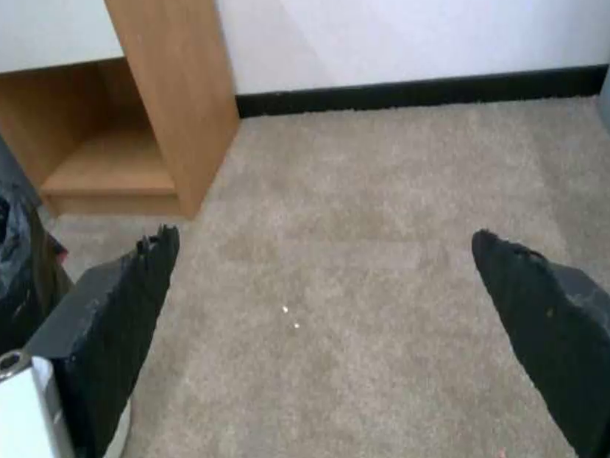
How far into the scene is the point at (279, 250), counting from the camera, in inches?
26.2 in.
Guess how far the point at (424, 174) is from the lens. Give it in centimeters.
72.4 cm.
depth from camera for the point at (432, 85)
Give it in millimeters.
835 mm.
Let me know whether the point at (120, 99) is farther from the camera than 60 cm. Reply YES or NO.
YES.
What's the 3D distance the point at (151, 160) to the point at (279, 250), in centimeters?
35.8 cm.
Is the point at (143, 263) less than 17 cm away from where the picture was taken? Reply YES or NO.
YES.
